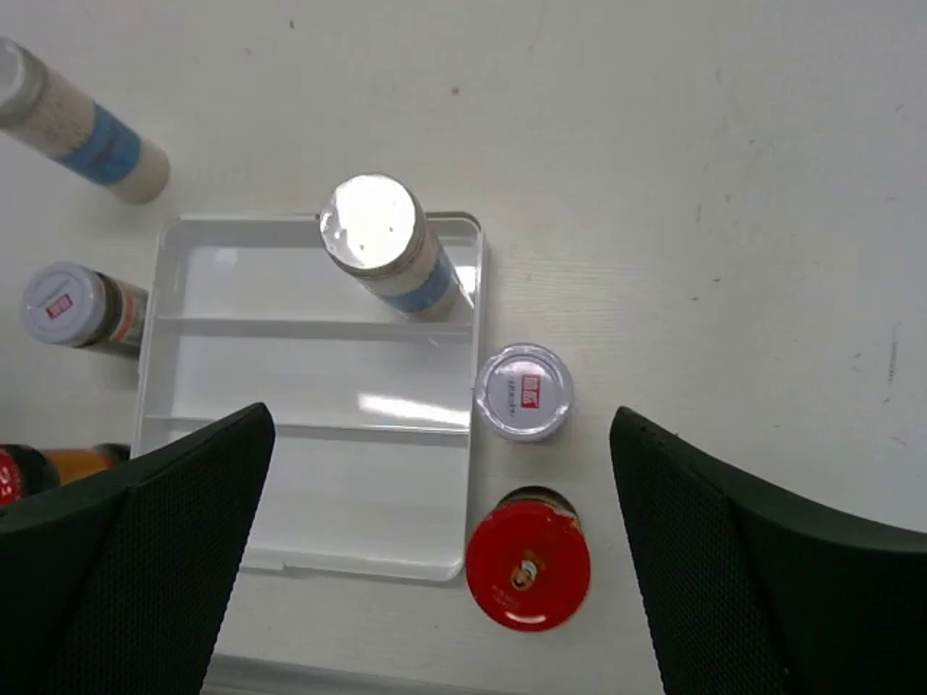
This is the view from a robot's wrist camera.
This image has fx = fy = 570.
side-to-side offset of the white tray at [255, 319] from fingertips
171 mm left

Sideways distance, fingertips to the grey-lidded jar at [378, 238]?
41 mm left

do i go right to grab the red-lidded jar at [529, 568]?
yes

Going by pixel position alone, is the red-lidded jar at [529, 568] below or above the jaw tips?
below

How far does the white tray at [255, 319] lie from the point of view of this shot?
478 mm

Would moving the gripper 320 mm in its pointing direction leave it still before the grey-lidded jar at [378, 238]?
no

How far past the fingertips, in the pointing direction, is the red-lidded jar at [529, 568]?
18 mm

